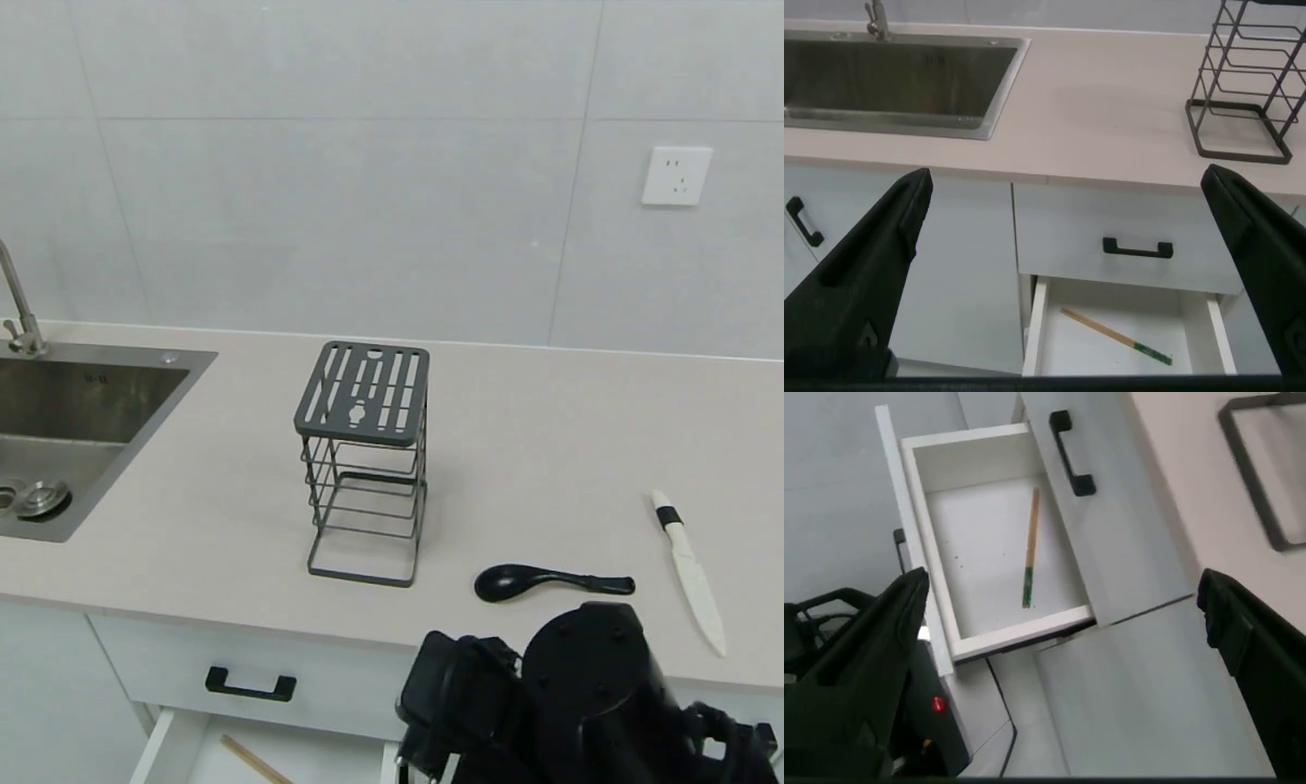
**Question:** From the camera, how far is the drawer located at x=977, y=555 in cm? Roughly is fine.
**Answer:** 63

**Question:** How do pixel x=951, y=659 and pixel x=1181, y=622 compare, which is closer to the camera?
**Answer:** pixel x=1181, y=622

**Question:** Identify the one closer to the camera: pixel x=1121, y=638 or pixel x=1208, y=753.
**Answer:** pixel x=1208, y=753

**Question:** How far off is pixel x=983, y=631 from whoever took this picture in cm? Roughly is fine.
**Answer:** 60

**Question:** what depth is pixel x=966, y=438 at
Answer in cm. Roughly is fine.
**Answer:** 53

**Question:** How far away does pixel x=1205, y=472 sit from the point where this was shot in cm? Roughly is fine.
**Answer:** 25

